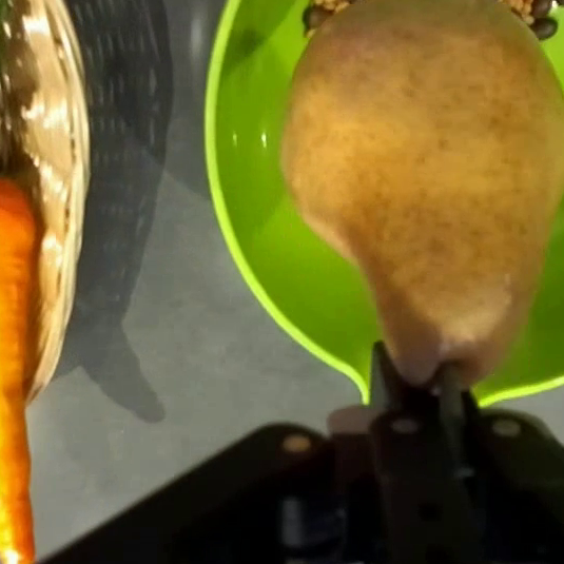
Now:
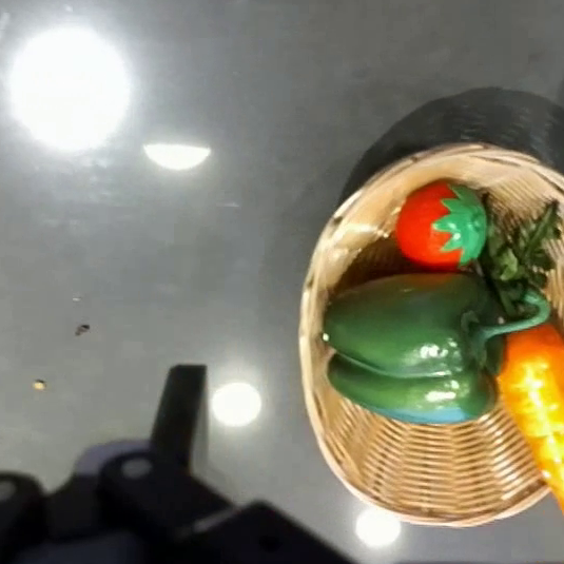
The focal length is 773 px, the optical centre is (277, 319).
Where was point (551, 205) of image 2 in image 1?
out of view
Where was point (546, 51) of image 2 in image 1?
out of view
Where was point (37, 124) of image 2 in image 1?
out of view
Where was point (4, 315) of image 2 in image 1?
out of view
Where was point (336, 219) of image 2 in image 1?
out of view
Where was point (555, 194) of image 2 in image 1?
out of view
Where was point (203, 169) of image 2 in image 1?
out of view
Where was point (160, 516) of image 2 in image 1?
on the gripper
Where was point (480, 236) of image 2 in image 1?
out of view
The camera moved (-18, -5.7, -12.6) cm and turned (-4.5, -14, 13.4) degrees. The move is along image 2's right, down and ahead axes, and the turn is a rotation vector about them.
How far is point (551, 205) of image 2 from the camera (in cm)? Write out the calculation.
In image 1: out of view, so can't triangulate
Depth ≈ 37.2 cm
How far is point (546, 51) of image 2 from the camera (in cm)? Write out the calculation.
In image 1: out of view, so can't triangulate
Depth ≈ 38.2 cm
